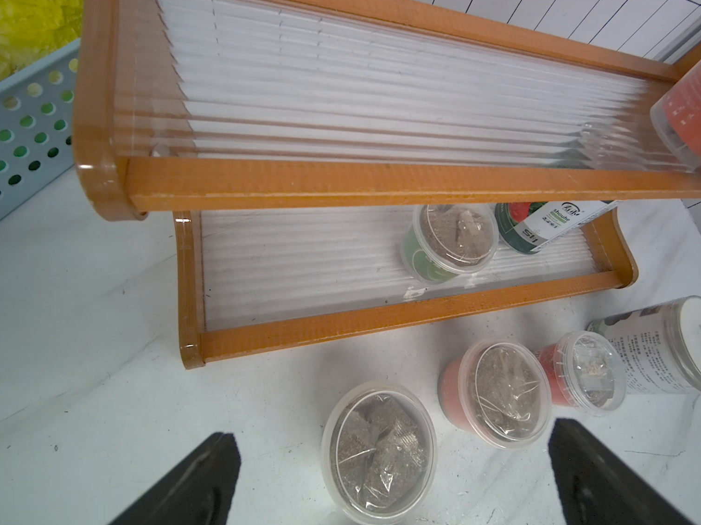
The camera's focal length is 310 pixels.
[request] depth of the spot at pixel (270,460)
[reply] The spot at pixel (270,460) sits about 23.7 cm away.
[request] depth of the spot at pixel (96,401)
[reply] The spot at pixel (96,401) sits about 22.4 cm away.
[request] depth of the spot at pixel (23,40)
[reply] The spot at pixel (23,40) sits about 24.2 cm away.
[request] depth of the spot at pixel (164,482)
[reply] The spot at pixel (164,482) sits about 7.0 cm away.
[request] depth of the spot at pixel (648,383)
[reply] The spot at pixel (648,383) sits about 29.1 cm away.
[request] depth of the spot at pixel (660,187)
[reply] The spot at pixel (660,187) sits about 21.5 cm away.
